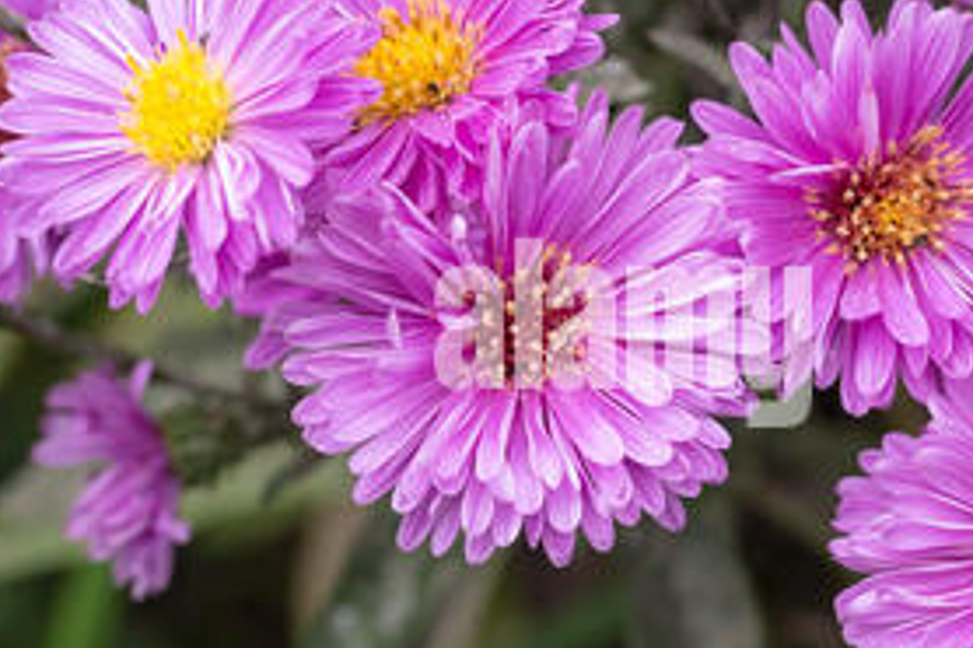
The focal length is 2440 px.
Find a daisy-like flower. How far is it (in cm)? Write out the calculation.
Location: (523, 341)
Endpoints: (302, 429), (733, 260)
Apparent size = √((733 − 302)² + (429 − 260)²) = 463 px
Actual size ≈ 3.6 cm
Depth = focal length × actual size ÷ apparent size = 2440 × 3.6 ÷ 463 = 19.0 cm
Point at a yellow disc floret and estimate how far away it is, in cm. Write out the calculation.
Location: (180, 106)
Endpoints: (166, 166), (183, 33)
Apparent size = √((183 − 166)² + (166 − 33)²) = 134 px
Actual size ≈ 1.1 cm
Depth = focal length × actual size ÷ apparent size = 2440 × 1.1 ÷ 134 = 20.0 cm
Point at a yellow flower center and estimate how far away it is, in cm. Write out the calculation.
Location: (894, 201)
Endpoints: (820, 236), (960, 169)
Apparent size = √((960 − 820)² + (236 − 169)²) = 155 px
Actual size ≈ 1.3 cm
Depth = focal length × actual size ÷ apparent size = 2440 × 1.3 ÷ 155 = 20.5 cm
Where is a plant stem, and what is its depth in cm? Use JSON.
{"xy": [113, 355], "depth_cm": 24.2}
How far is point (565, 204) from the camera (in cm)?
19.4
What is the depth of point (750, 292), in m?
0.19
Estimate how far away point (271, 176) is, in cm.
18.8
